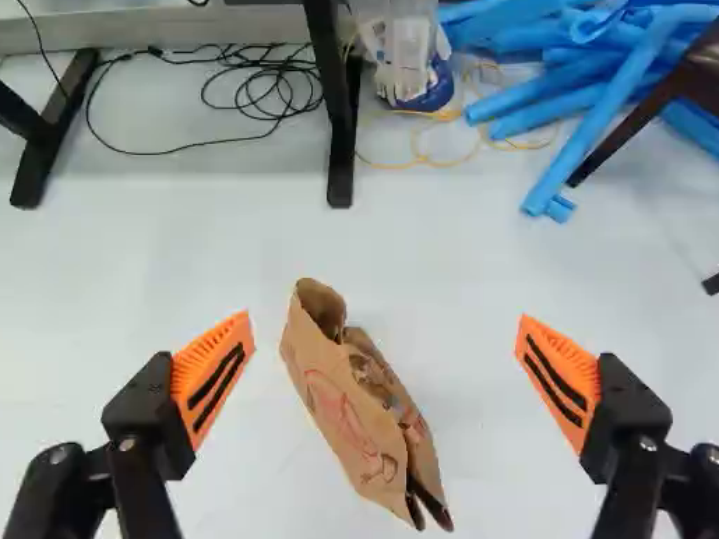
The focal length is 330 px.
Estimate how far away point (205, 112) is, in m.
1.033
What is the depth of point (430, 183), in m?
0.949
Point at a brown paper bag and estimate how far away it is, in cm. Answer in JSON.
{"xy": [366, 416], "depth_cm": 48.6}
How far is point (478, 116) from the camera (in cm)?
98.6
